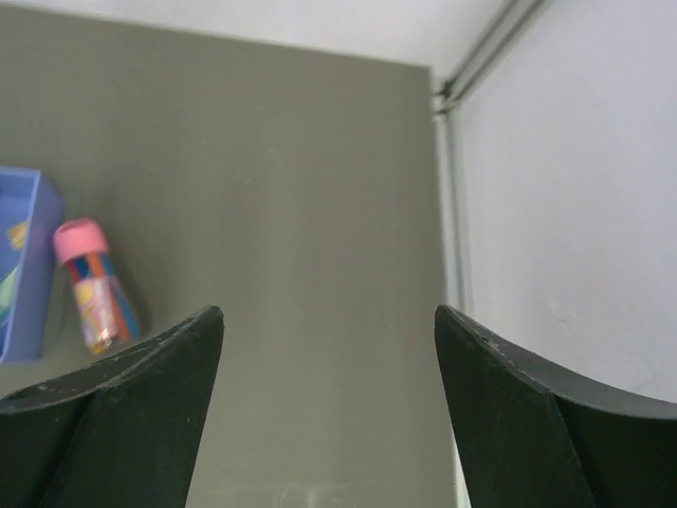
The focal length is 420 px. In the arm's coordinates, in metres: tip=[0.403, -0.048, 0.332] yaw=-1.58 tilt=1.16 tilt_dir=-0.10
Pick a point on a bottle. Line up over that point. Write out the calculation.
Bottle: pixel (94, 287)
Where the gripper would land: (270, 355)
Offset right in the image ≈ -0.170 m
Offset up in the image ≈ 0.056 m
Image right, in the arm's axes = (cos(yaw), sin(yaw)) = (cos(-1.58), sin(-1.58)) = (-0.009, -1.000)
Image up, in the arm's axes = (-sin(yaw), cos(yaw)) = (1.000, -0.009)
Move = offset right * image right + offset up * image up = -0.170 * (-0.009, -1.000) + 0.056 * (1.000, -0.009) = (0.058, 0.169) m
Target = tip + move = (0.403, -0.048) + (0.058, 0.169) = (0.461, 0.121) m
Distance to move = sqrt(0.058^2 + 0.169^2) = 0.179 m
Already lined up (within 0.02 m)? 0.179 >= 0.02, so no
